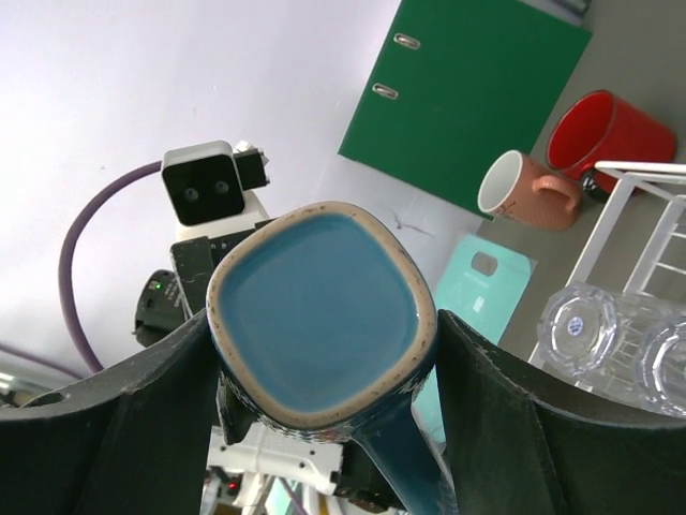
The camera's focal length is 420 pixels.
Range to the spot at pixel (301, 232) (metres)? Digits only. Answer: 0.130
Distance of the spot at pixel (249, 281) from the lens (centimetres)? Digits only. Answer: 12.3
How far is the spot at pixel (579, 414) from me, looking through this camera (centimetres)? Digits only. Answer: 6.3
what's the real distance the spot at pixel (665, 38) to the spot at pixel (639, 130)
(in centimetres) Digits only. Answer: 17.9
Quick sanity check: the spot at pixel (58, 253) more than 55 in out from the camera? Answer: No.
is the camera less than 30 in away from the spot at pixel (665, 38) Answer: Yes.
